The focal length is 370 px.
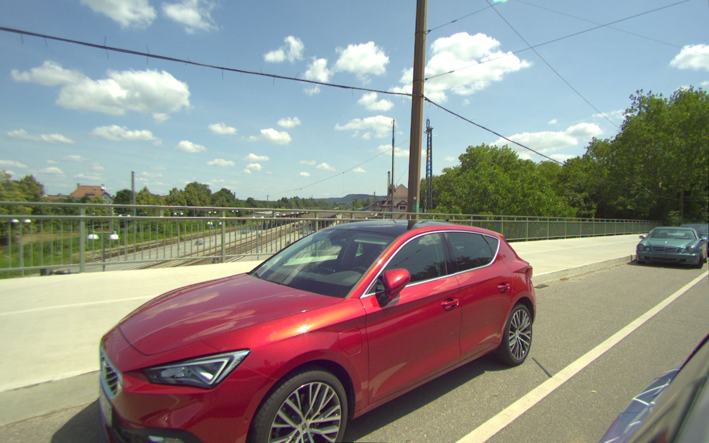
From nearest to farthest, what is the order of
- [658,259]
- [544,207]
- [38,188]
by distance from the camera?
[658,259], [544,207], [38,188]

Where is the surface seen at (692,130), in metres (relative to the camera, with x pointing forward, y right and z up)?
(38.11, 35.61, 8.70)

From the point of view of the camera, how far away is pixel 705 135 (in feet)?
126

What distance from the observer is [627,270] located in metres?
11.0

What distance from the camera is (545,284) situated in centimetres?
841

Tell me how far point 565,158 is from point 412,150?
64169mm

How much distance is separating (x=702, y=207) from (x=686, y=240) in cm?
5424

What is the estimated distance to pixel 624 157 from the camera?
1706 inches

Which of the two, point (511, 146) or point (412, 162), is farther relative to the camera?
point (511, 146)

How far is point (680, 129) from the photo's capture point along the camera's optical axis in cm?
4180

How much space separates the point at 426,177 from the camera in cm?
4012

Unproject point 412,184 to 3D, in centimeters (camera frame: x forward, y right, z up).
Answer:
(1334, 228, 115)

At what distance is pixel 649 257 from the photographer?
1274 centimetres

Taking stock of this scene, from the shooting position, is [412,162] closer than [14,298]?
No

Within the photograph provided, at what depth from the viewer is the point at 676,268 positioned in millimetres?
11516

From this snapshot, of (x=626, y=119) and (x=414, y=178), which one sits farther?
(x=626, y=119)

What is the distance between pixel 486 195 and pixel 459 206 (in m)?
1.93

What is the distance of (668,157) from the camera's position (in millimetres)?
40110

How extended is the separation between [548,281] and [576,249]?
7095 millimetres

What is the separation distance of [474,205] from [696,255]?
13966mm

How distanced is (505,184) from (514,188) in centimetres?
64

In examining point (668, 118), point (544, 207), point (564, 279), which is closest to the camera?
point (564, 279)

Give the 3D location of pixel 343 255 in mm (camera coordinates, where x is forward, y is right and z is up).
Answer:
(4185, -71, -417)
